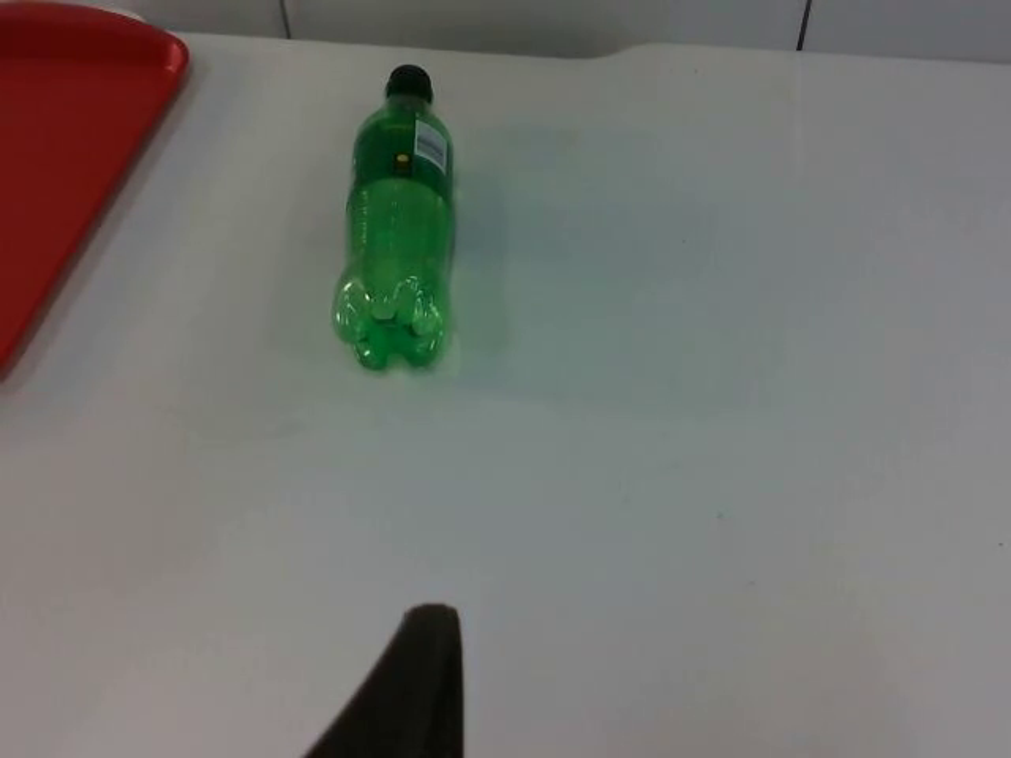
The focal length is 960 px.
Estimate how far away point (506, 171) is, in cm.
63.4
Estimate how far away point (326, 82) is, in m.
0.706
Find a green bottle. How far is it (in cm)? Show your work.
Pixel: (390, 300)
Opposite edges: (347, 215), (453, 221)
Span in the image = √((453 − 347)² + (221 − 215)²) = 106 px
Actual span ≈ 5.9 cm
Distance = focal length × actual span / span in the image = 960 × 5.9 / 106 = 53.4 cm
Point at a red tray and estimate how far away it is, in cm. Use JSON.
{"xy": [89, 78], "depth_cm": 71.3}
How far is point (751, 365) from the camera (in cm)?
51.6
